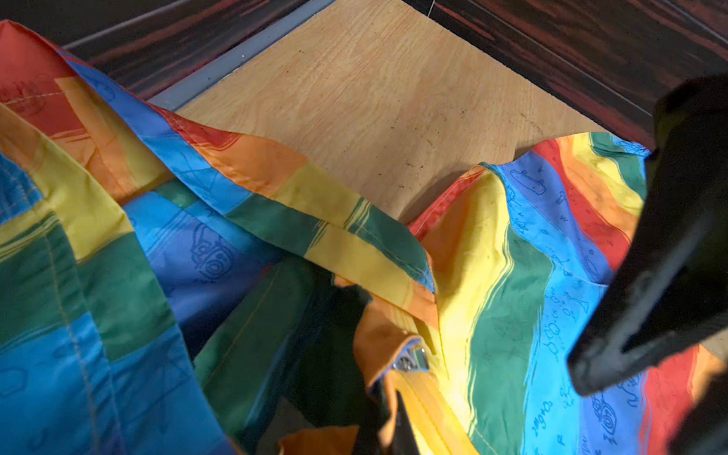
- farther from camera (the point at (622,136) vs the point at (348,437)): The point at (622,136).
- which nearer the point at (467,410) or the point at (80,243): The point at (80,243).
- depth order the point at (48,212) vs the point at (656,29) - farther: The point at (656,29).
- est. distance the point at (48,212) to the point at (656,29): 0.699m.
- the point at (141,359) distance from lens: 0.102m.
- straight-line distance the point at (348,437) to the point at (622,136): 0.687m.
